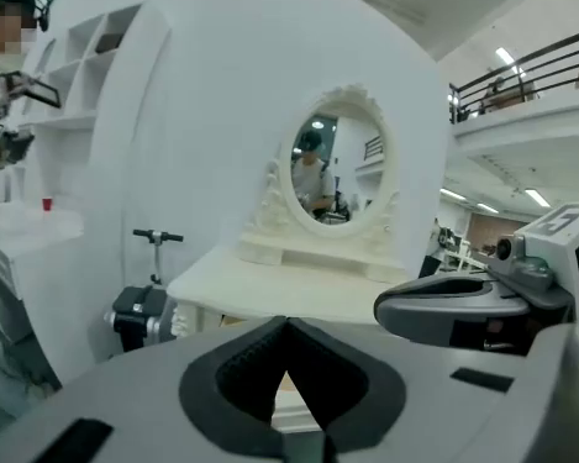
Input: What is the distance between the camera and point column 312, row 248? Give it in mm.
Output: 763 millimetres
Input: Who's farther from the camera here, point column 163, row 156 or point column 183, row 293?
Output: point column 163, row 156
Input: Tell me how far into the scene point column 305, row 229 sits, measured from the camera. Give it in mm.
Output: 817 millimetres
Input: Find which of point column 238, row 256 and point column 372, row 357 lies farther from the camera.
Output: point column 238, row 256
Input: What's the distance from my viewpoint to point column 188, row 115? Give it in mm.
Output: 710 millimetres
